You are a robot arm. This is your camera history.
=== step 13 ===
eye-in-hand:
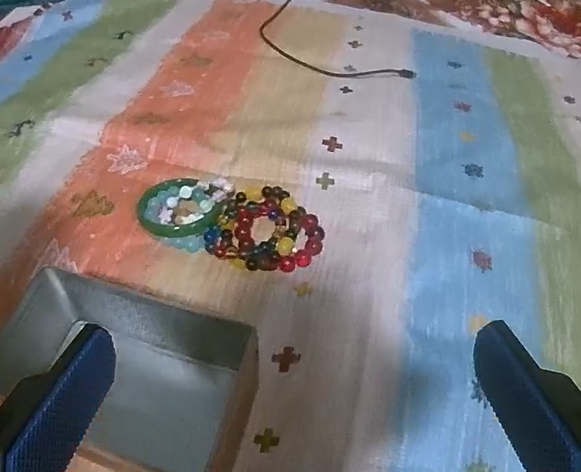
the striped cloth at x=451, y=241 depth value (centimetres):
35.4
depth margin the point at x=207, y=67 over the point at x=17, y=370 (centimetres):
29.0
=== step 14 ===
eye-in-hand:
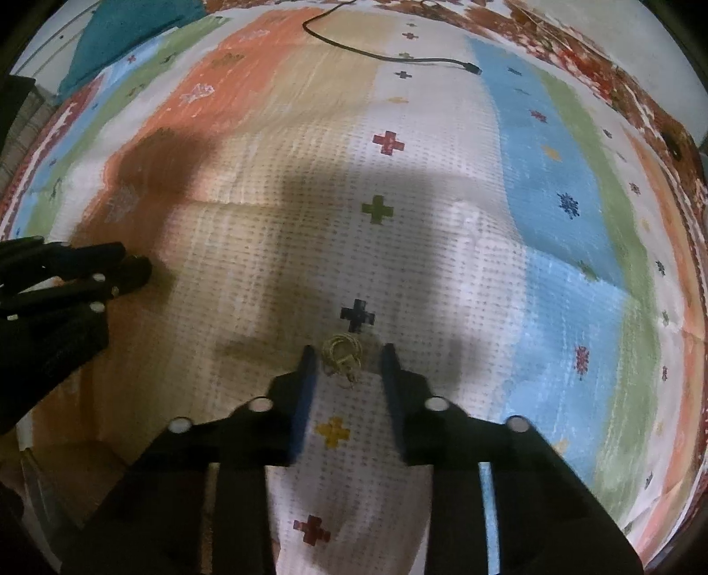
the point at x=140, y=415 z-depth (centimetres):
10.3
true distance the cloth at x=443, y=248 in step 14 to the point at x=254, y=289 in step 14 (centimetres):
9.5
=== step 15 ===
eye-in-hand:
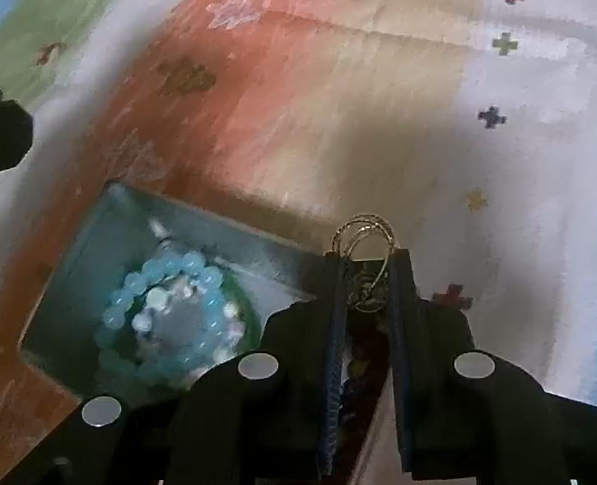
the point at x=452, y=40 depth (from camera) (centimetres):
28.9
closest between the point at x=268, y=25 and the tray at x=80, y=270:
tray at x=80, y=270
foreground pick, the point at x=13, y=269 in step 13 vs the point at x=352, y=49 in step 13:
point at x=13, y=269 in step 13
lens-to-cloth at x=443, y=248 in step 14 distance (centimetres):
13.0
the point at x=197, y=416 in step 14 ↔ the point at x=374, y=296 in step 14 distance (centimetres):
10.7
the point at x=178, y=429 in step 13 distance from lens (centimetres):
25.2
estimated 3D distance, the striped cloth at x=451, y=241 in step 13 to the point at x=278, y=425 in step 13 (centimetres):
20.0
